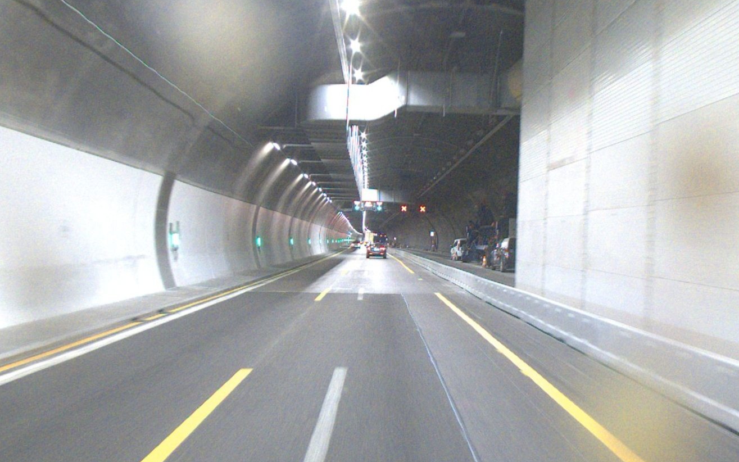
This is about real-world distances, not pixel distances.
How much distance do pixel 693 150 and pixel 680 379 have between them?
3396mm

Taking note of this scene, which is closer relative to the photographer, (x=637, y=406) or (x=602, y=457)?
(x=602, y=457)

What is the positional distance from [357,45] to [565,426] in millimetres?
22538

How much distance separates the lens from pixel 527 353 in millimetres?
12562

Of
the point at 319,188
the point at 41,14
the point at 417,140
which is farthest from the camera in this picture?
the point at 319,188

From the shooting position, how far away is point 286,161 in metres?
45.3

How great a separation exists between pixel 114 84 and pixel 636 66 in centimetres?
995

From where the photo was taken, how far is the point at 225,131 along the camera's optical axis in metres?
29.1

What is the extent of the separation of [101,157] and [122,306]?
9.91ft

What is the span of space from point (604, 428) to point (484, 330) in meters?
8.24

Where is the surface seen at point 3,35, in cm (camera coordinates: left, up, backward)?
(511, 260, -1291)

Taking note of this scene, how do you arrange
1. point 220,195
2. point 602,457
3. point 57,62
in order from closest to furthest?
point 602,457 < point 57,62 < point 220,195

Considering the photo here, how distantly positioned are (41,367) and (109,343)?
2665 millimetres

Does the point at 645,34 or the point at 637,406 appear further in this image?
the point at 645,34

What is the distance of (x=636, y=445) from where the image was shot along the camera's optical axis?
266 inches

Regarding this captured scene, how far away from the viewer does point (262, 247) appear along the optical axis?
48.7 m

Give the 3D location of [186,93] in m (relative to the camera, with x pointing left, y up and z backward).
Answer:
(4.48, 3.23, -22.50)

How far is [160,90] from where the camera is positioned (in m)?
20.7

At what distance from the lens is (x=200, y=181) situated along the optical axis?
2987 cm

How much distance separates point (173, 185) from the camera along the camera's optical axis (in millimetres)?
26574

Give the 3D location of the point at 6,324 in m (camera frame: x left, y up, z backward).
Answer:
(5.61, -1.38, -14.25)

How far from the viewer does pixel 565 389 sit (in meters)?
9.33
